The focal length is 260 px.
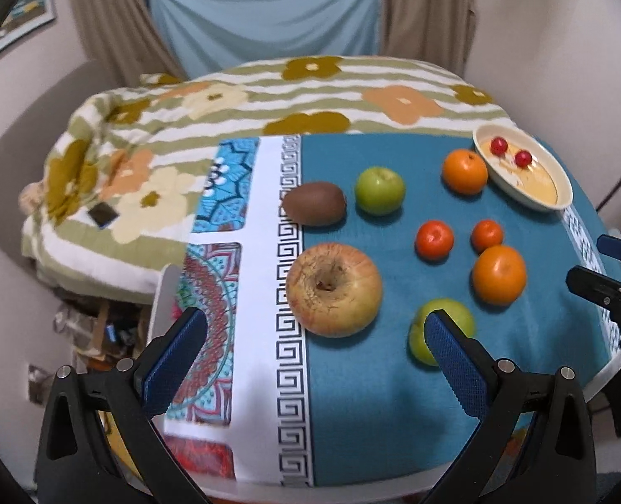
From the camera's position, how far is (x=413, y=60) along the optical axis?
0.979 metres

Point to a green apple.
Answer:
(452, 313)

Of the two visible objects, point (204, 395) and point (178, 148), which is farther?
point (178, 148)

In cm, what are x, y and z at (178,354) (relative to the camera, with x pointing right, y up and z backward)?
(-4.9, -3.9, -8.1)

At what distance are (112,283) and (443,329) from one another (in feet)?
2.212

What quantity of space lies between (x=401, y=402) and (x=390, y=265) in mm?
128

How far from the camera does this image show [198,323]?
102mm

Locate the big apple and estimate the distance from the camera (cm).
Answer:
(333, 289), 17.2 cm

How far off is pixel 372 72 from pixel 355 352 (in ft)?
3.564

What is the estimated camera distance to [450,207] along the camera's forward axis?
273 mm

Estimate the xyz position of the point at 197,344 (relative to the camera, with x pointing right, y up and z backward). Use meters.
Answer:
(-0.049, -0.041, -0.099)

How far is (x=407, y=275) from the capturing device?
234mm

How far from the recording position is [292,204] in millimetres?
252

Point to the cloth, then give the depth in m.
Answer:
(402, 398), 0.176 m

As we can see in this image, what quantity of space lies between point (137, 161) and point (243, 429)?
880 millimetres

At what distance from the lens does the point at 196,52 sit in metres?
1.062

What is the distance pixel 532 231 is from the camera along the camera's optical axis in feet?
0.800

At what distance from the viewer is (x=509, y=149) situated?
32.4cm

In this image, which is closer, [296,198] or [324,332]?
[324,332]

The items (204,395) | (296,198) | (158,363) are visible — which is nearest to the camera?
(158,363)
